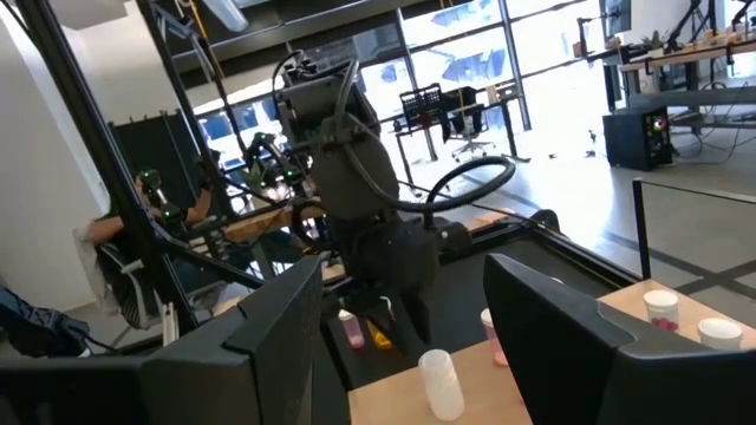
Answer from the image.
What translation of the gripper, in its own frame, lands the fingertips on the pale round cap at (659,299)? right: 250 millimetres, down: 142 millimetres and forward: 208 millimetres
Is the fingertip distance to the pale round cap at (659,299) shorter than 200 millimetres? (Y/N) N
